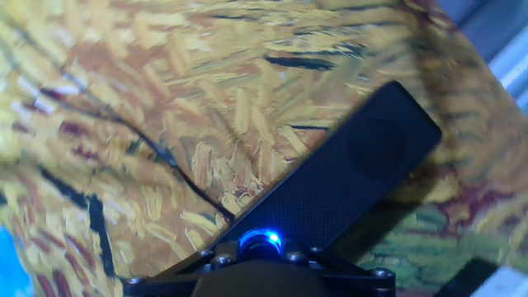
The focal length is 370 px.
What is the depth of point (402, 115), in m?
0.266
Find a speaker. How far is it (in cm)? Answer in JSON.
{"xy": [384, 140], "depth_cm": 26.6}
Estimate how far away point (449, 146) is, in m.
0.320
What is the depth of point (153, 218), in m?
0.317
